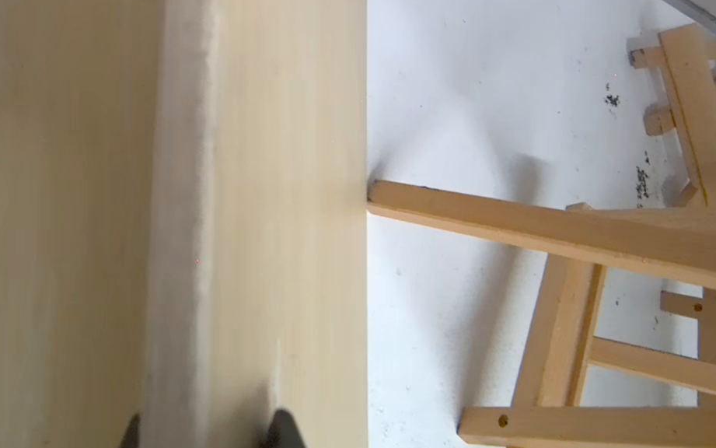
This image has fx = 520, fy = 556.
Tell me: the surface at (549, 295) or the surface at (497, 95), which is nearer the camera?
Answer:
The surface at (549, 295)
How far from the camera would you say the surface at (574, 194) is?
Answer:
21.7 inches
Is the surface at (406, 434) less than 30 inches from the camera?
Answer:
Yes
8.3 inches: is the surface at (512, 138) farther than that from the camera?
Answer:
Yes
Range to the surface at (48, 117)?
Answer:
8.5 inches
